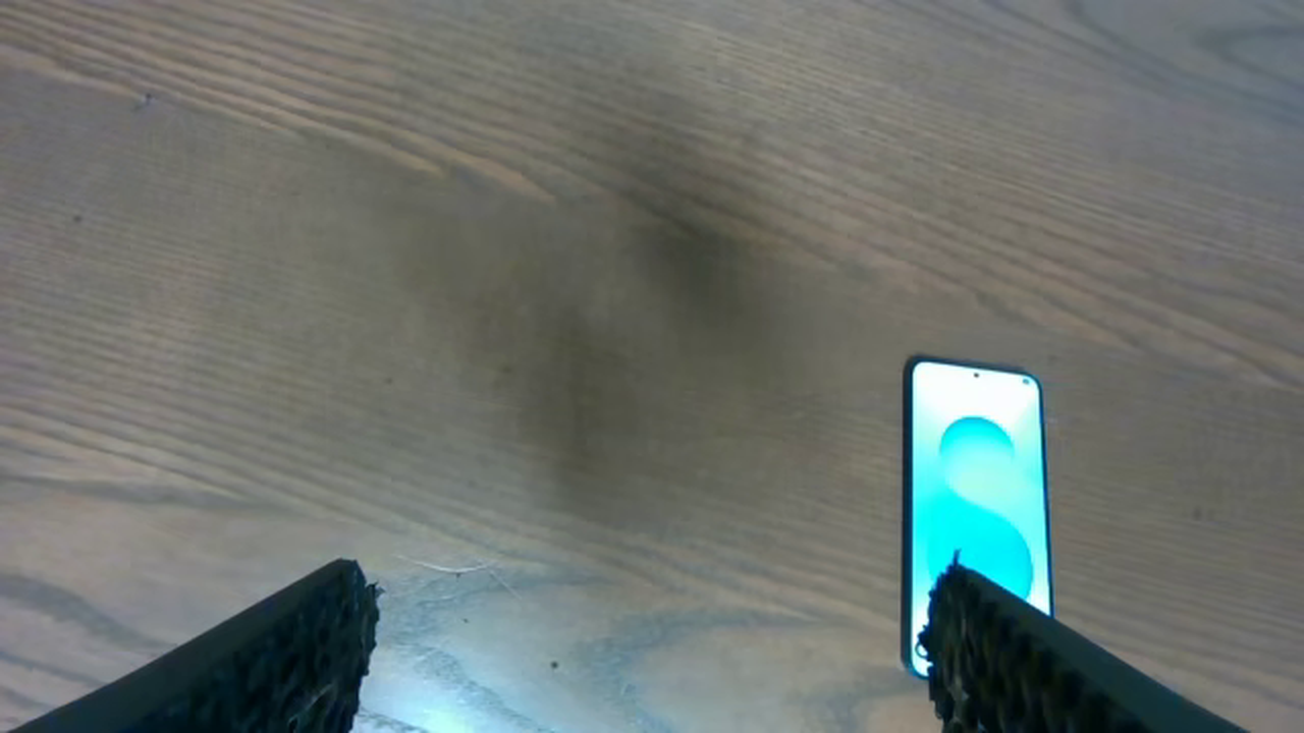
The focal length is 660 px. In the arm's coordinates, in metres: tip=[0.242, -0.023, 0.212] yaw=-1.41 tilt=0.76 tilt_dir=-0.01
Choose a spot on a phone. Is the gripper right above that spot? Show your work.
Phone: at (974, 512)
Going straight down, the gripper lands at: (578, 575)
Error right in the image ≈ 0.200 m
Error up in the image ≈ 0.030 m
Image right, in the arm's axes = (cos(yaw), sin(yaw)) = (cos(-1.41), sin(-1.41)) = (0.160, -0.987)
Image up, in the arm's axes = (-sin(yaw), cos(yaw)) = (0.987, 0.160)
Move = error right × image right + error up × image up = 0.200 × (0.160, -0.987) + 0.030 × (0.987, 0.160) = (0.062, -0.193) m
New position = tip + move = (0.242, -0.023) + (0.062, -0.193) = (0.304, -0.216) m
Distance to move = √(0.062² + (-0.193)²) = 0.203 m
Lined up (within 0.02 m)? 0.203 ≥ 0.02, so no
